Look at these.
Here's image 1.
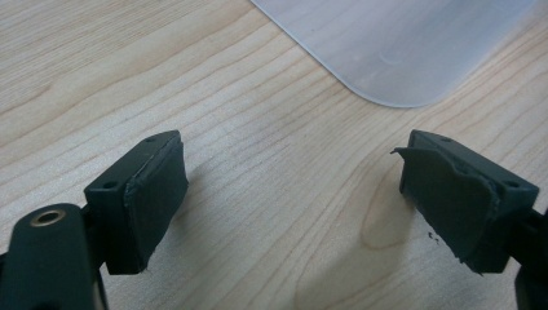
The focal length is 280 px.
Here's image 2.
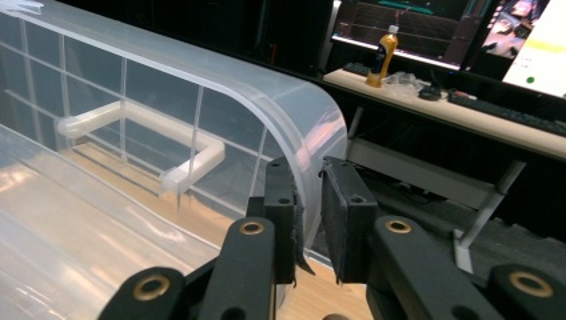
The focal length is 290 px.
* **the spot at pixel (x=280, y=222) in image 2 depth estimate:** 8.0cm.
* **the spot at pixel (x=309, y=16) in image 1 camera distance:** 13.9cm.
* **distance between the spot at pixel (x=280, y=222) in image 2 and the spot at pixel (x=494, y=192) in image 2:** 161.2cm.
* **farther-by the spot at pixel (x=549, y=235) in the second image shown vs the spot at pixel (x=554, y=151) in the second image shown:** 83.1cm.
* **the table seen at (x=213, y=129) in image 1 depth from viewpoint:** 11.4cm.
